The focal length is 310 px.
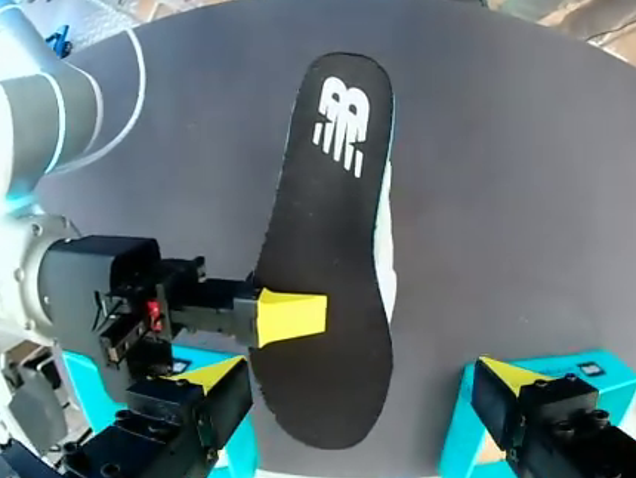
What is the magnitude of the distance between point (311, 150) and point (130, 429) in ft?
0.495

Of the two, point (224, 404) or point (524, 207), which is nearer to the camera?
point (224, 404)

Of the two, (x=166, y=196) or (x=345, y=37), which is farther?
(x=166, y=196)

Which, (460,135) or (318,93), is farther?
(460,135)

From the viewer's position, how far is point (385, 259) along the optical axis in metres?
0.388

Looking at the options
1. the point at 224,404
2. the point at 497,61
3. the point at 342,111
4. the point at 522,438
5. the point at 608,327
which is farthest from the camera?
the point at 608,327

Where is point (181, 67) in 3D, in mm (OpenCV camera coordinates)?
(-257, -303, 464)

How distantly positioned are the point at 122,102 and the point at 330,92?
21.56 inches

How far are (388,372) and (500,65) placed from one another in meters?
0.498

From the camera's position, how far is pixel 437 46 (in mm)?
405

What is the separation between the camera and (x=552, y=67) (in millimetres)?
374

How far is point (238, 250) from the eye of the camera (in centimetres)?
50.1

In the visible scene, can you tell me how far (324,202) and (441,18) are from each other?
0.456 metres

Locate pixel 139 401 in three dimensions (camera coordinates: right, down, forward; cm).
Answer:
(-5.0, 4.2, 6.6)

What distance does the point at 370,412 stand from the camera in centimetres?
17.8

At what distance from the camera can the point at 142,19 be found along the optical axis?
3.880 feet

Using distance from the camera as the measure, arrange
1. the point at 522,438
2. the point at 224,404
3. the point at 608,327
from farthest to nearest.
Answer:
the point at 608,327
the point at 224,404
the point at 522,438

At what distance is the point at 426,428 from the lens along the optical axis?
1.680 feet

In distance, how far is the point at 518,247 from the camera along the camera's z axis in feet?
1.438

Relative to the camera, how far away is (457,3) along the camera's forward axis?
1.257 feet

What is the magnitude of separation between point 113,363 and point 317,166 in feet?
0.472

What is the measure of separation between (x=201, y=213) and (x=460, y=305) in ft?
1.491

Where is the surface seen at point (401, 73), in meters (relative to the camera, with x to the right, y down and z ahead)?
(0.121, -0.257, 0.422)
